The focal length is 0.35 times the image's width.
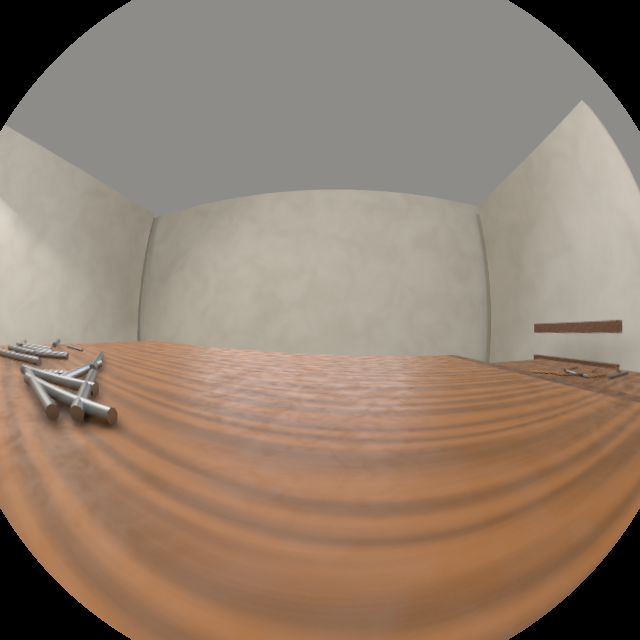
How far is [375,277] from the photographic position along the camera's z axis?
7.478ft

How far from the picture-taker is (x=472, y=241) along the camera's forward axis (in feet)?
7.152

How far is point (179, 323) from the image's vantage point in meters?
2.482

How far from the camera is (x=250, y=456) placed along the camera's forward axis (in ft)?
0.635

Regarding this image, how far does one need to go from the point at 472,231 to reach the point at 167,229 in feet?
13.675

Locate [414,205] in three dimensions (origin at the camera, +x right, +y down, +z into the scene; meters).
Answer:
(1.126, -1.365, 2.264)

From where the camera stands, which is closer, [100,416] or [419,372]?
[100,416]

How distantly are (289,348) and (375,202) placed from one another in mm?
1931

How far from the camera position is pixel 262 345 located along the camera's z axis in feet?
7.757

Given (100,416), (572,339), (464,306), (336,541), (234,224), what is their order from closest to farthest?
(336,541) < (100,416) < (572,339) < (464,306) < (234,224)

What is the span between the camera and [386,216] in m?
2.291

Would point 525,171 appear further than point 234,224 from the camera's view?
No

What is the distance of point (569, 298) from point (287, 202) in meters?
2.951

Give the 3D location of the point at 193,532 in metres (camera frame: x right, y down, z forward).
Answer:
(-0.081, 0.136, 0.080)

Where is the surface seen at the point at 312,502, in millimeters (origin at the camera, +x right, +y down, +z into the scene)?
(-6, 141, 132)

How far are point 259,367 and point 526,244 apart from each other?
2308 mm

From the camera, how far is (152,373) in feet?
1.495

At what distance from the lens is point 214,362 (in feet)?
2.362

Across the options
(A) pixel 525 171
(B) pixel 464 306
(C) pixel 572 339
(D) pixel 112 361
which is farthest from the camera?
(B) pixel 464 306

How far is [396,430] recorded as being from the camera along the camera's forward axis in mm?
264

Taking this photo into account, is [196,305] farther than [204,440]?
Yes

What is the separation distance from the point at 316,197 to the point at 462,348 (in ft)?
7.961

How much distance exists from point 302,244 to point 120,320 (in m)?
2.591
